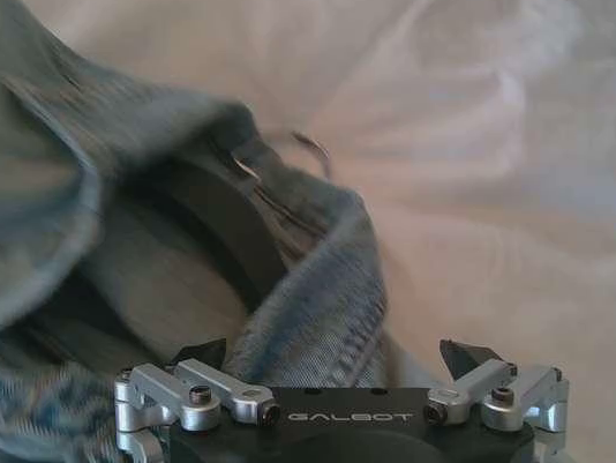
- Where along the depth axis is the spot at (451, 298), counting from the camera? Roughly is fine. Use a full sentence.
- From the lens, the spot at (451, 298) is about 31 centimeters away.
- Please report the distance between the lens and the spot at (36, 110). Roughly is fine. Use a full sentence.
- The range from the camera to the spot at (36, 110) is 22 centimeters.
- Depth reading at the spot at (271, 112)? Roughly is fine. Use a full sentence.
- The estimated depth of the spot at (271, 112) from the camera is 33 centimeters.
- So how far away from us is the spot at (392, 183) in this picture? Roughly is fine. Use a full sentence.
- The spot at (392, 183) sits 34 centimeters from the camera.
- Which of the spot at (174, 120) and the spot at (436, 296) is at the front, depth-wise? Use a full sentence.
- Checking the spot at (174, 120) against the spot at (436, 296), the one with less depth is the spot at (174, 120).
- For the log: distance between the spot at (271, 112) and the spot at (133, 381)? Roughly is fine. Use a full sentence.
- Measured in 3D, the distance from the spot at (271, 112) to the spot at (133, 381) is 23 centimeters.
